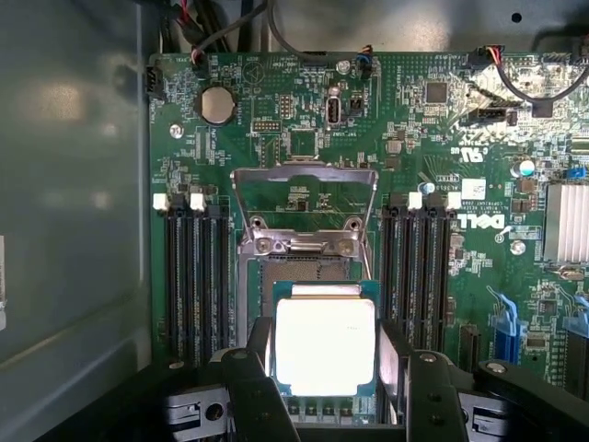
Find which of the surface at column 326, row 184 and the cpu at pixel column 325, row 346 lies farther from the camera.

surface at column 326, row 184

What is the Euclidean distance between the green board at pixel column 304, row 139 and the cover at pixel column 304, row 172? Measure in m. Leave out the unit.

0.063

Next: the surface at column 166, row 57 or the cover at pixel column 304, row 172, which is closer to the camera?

cover at pixel column 304, row 172

